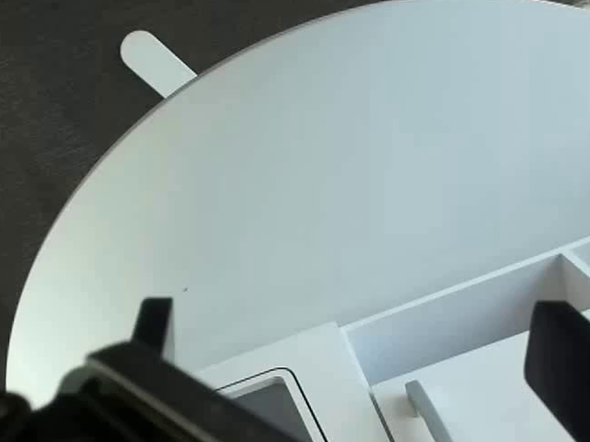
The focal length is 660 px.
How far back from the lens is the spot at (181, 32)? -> 133.6 centimetres
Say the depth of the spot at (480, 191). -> 73.1 centimetres
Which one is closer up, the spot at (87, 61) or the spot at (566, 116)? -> the spot at (566, 116)
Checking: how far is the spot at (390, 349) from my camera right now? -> 73.5 centimetres
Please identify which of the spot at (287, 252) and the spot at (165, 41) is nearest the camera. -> the spot at (287, 252)
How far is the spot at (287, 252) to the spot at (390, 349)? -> 15.4 centimetres
